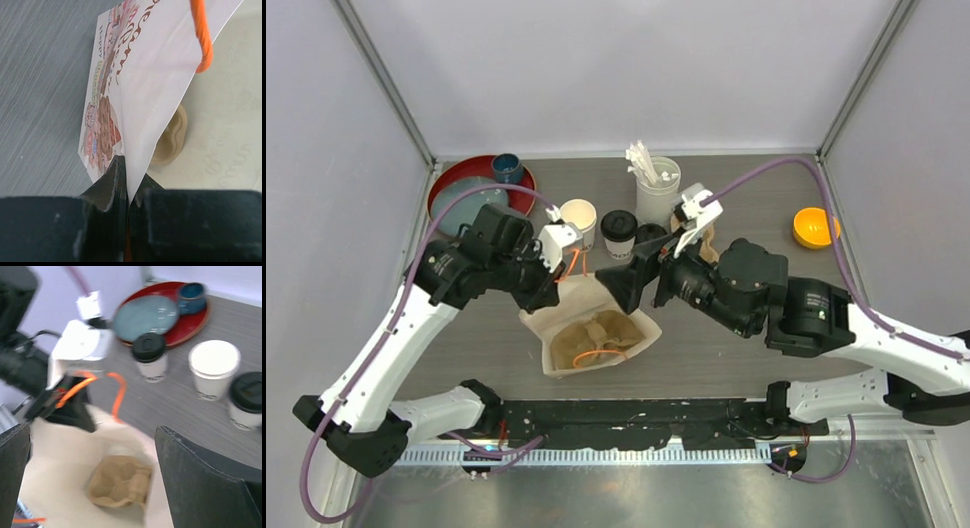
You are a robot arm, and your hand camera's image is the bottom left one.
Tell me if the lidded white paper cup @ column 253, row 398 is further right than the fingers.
Yes
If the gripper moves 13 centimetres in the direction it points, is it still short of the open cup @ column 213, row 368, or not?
Yes
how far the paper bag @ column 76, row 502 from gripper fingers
Roughly 30.2 centimetres
